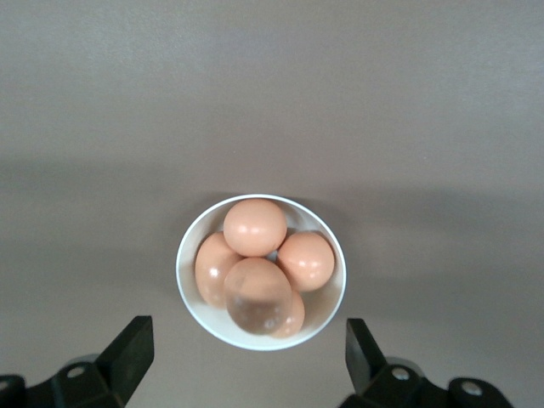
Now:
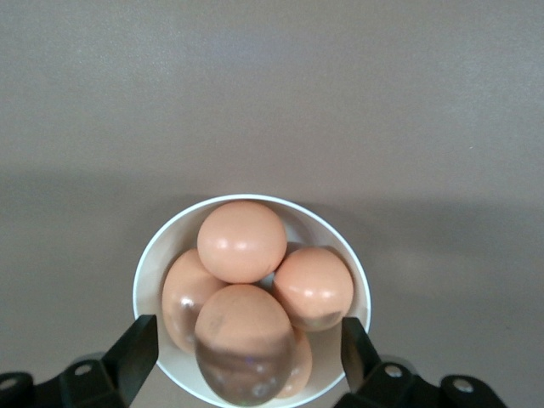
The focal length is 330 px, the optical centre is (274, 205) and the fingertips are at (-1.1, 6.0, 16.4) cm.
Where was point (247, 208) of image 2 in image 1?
[259, 204]
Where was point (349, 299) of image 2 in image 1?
[331, 268]
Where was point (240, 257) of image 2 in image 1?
[254, 239]
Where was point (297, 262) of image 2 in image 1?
[294, 242]
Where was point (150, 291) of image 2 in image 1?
[187, 262]
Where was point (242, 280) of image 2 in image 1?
[255, 254]
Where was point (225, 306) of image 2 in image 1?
[245, 271]
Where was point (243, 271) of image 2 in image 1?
[256, 248]
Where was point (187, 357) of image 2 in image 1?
[213, 311]
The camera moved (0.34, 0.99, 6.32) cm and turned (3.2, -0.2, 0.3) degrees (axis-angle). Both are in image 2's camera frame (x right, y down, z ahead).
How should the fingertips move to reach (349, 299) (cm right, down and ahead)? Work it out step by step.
In image 1: (331, 268)
Lens distortion: small
Corrected for the turn = (331, 268) rotated by (-3.2, 0.2, -0.3) degrees = (333, 287)
Disparity in x = 333 - 349 = -16 px
Pixels from centre = 333 - 274 = 59 px
Depth = (focal length * move right - pixels from centre * move ahead) / disparity = (330 * 0.34 - 59 * 6.32) / (-16) = (112.2 - 372.88) / (-16) = -260.68 / (-16) = 16.3 cm
Right of the camera = (x - centre x) * depth / focal length = (349 - 274) * 16.3 / 330 = 3.7 cm
Down from the camera = (y - centre y) * depth / focal length = (299 - 205) * 16.3 / 330 = 4.6 cm
From the fingertips = (right, down, depth) - fingertips = (3.7, 4.6, 16.3) - (-1.1, 6.0, 16.4) = (4.8, -1.4, -0.1) cm
Would closing now pinch that exact spot? maybe
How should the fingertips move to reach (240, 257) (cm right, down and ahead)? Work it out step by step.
In image 1: (254, 239)
Lens distortion: small
Corrected for the turn = (254, 239) rotated by (-3.2, 0.2, -0.3) degrees = (255, 258)
Disparity in x = 255 - 240 = 15 px
Pixels from centre = 255 - 274 = -19 px
Depth = (focal length * move right - pixels from centre * move ahead) / disparity = (330 * 0.34 - (-19) * 6.32) / 15 = (112.2 - (-120.08)) / 15 = 232.28 / 15 = 15.5 cm
Right of the camera = (x - centre x) * depth / focal length = (240 - 274) * 15.5 / 330 = -1.6 cm
Down from the camera = (y - centre y) * depth / focal length = (257 - 205) * 15.5 / 330 = 2.4 cm
From the fingertips = (right, down, depth) - fingertips = (-1.6, 2.4, 15.5) - (-1.1, 6.0, 16.4) = (-0.5, -3.6, -0.9) cm
Would closing now pinch that exact spot? no
